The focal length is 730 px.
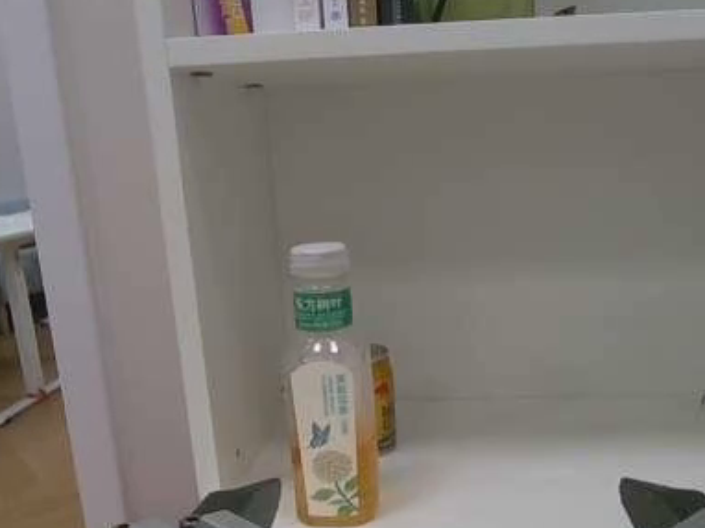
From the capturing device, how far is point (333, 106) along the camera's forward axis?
72.7 centimetres

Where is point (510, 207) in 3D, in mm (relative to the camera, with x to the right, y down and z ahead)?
(158, -55, 719)

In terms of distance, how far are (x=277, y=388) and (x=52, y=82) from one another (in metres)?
0.378

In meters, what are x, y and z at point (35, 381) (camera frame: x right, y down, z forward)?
(-1.287, 0.485, 3.051)

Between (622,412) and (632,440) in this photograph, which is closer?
(632,440)

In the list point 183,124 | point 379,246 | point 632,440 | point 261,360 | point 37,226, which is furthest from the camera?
point 37,226

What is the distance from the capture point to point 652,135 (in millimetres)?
687

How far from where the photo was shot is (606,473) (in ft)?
1.866

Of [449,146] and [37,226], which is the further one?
[37,226]

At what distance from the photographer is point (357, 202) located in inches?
29.15

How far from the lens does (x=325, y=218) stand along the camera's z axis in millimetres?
748

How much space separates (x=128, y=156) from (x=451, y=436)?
0.430 m

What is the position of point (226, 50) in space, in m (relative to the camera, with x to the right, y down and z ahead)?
(-0.081, -0.139, 0.497)

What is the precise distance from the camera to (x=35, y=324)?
397.1 centimetres

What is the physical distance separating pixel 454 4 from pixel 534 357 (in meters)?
0.357

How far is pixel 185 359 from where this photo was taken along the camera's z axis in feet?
1.757

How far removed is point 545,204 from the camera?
713mm

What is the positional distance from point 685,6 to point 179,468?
0.709 metres

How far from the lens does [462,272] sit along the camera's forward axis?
737 mm

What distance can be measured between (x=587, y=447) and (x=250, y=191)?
38.0 centimetres

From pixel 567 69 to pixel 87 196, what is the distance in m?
0.494

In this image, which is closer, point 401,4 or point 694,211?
point 401,4

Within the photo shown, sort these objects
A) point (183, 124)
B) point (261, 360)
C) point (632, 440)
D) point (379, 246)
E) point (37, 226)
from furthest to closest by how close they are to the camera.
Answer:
point (37, 226) → point (379, 246) → point (261, 360) → point (632, 440) → point (183, 124)
